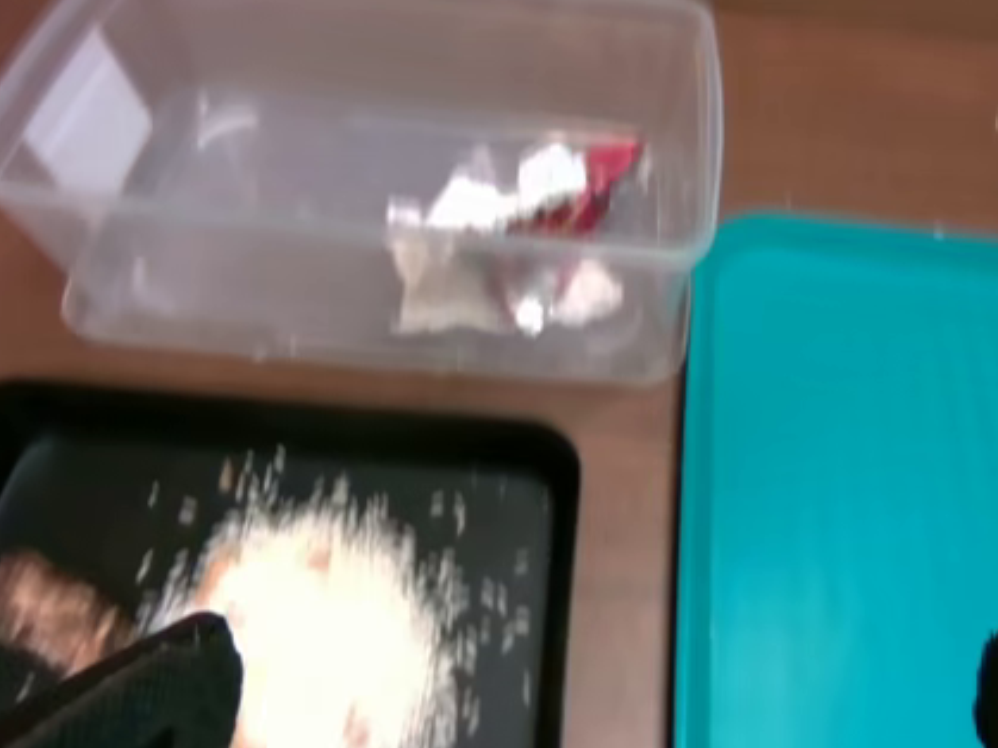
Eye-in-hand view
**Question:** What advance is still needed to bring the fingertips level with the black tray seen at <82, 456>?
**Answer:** roughly 23.0 cm

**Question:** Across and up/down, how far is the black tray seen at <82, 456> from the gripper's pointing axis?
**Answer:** left by 24.4 cm, down by 11.3 cm

